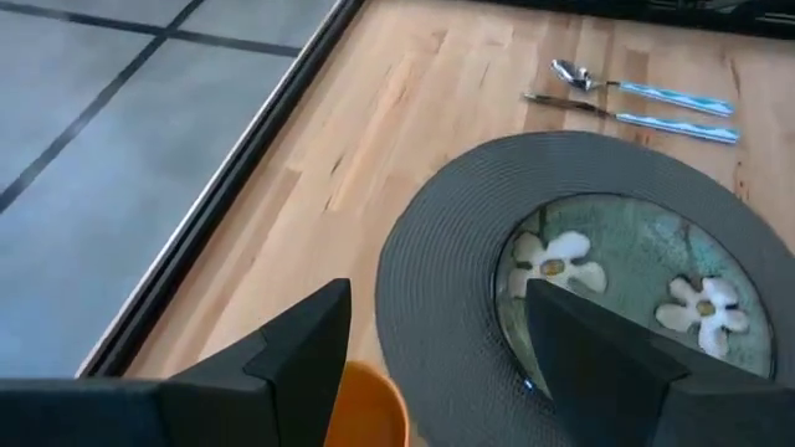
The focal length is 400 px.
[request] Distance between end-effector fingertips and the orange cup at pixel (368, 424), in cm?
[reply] approximately 22.3 centimeters
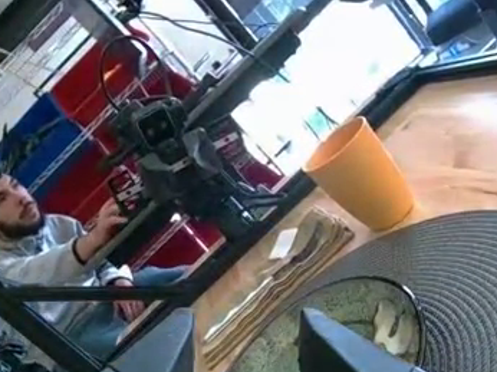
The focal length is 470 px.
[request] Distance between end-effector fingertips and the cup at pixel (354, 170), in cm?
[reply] approximately 37.5 centimeters
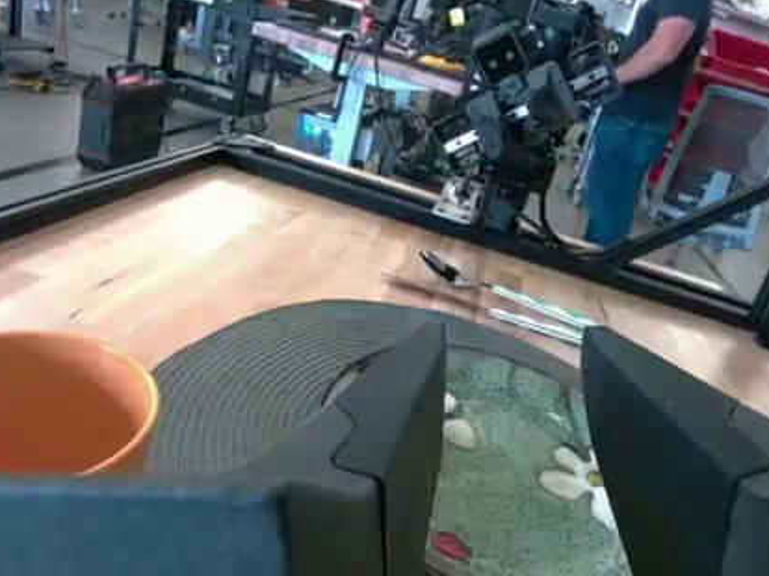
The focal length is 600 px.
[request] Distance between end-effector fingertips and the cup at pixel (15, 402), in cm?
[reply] approximately 19.4 centimeters
